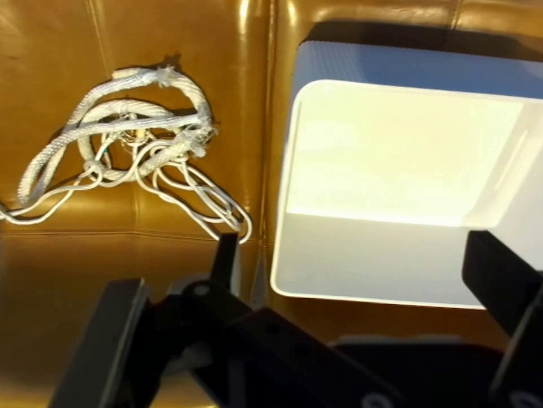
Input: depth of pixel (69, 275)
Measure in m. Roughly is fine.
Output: 0.64 meters
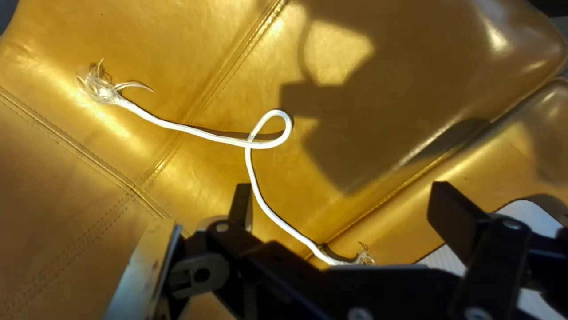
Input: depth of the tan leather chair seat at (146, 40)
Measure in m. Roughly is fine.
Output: 0.34 meters
